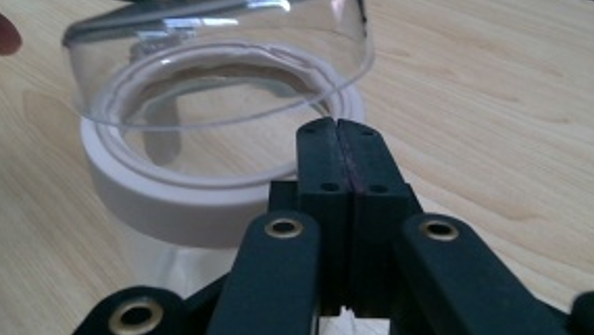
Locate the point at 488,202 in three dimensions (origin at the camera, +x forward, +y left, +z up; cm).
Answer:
(23.1, -9.7, -1.8)

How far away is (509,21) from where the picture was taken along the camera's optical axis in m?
0.393

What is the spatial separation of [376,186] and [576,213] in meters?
0.196

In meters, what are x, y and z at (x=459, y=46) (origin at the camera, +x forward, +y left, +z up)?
(0.355, -0.129, 0.096)

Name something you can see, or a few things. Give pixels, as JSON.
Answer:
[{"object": "pale pinkish-white band", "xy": [169, 194]}]

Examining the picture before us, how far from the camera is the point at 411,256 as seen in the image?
0.069 metres

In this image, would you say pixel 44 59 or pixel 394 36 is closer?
pixel 44 59

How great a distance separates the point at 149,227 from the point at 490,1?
0.429 m

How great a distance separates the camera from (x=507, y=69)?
0.332 metres

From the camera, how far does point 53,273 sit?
192mm

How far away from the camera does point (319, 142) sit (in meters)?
0.097

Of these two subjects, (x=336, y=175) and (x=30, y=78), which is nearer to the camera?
(x=336, y=175)

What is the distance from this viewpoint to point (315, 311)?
60mm

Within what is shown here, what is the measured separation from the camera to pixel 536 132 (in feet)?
0.907

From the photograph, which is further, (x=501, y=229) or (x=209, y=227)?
(x=501, y=229)

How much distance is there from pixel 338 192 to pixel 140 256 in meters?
0.146

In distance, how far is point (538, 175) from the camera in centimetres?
24.8

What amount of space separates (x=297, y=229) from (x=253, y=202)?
30 millimetres
